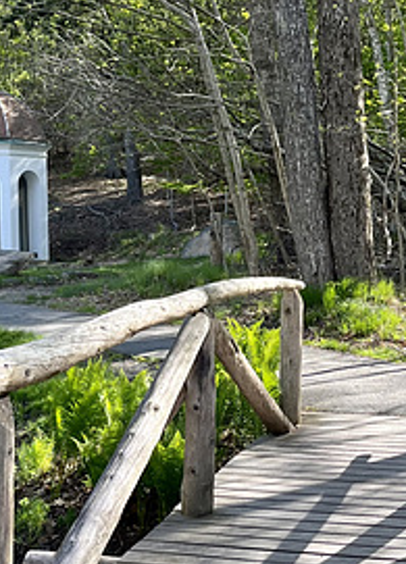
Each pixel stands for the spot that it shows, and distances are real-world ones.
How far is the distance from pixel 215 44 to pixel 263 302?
3.41m

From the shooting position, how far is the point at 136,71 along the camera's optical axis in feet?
44.0

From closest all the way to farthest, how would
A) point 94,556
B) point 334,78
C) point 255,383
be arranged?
1. point 94,556
2. point 255,383
3. point 334,78

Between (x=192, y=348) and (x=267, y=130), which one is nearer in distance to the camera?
(x=192, y=348)

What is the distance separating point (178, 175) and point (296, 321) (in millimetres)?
12225

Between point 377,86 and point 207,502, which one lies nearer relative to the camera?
point 207,502

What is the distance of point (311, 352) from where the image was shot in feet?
30.8

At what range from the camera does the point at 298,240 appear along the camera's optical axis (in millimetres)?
11332

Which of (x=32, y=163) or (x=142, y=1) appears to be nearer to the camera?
(x=142, y=1)

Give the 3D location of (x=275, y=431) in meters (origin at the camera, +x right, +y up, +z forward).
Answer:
(0.46, -0.94, 6.73)

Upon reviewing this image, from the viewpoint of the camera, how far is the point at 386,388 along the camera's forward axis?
7.85 meters

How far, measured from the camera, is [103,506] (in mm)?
4186

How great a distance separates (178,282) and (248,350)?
5.85 m

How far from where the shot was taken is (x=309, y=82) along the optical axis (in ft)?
36.2

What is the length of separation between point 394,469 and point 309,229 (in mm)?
5603

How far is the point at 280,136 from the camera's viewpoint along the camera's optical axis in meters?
12.7

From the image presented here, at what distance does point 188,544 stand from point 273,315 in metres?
5.71

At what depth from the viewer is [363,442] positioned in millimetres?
6444

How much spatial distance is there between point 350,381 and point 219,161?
6.60 m

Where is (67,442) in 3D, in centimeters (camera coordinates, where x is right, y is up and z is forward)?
(-88, -104, 698)

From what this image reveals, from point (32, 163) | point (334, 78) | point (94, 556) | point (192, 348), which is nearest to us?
point (94, 556)

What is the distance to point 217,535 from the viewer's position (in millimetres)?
5024

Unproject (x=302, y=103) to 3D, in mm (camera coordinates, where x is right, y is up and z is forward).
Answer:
(1045, 1871, 11024)
